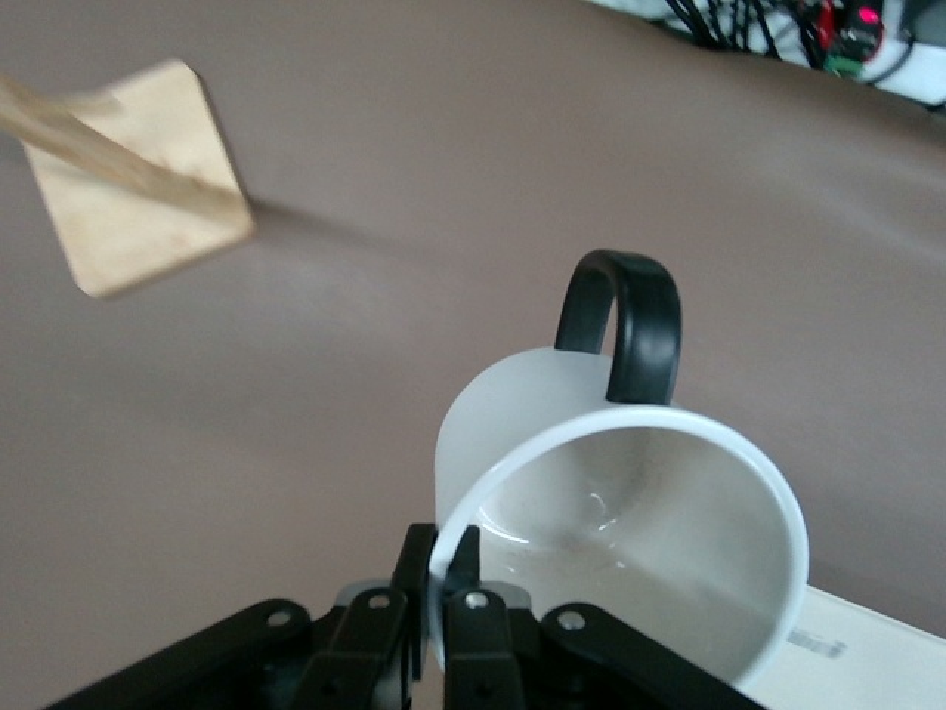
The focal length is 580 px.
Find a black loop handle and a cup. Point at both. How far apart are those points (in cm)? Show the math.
Black loop handle: pixel (631, 280), depth: about 13.8 cm
Cup: pixel (609, 496), depth: about 22.0 cm
Offset across the image: about 7.3 cm
Depth offset = 22.0 - 13.8 = 8.2 cm
Straight-line distance = sqrt(offset across the image^2 + depth offset^2) = sqrt(7.3^2 + 8.2^2) = 11.0 cm
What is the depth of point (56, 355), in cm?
50.0
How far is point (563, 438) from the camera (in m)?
0.131
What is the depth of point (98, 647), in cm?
49.6
